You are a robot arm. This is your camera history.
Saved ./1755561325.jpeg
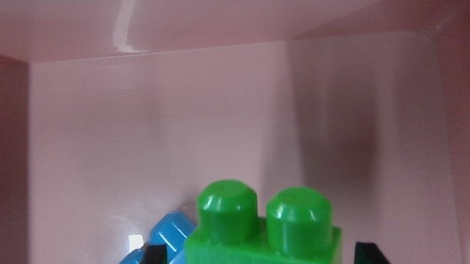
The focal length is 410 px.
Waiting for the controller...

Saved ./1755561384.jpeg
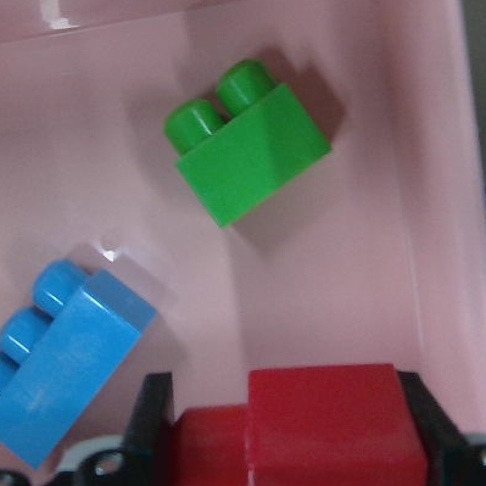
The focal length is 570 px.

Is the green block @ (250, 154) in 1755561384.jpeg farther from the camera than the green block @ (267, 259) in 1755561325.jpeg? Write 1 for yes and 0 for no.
1
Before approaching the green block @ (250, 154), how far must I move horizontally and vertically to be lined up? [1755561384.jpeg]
Left 0.7cm, up 6.6cm.
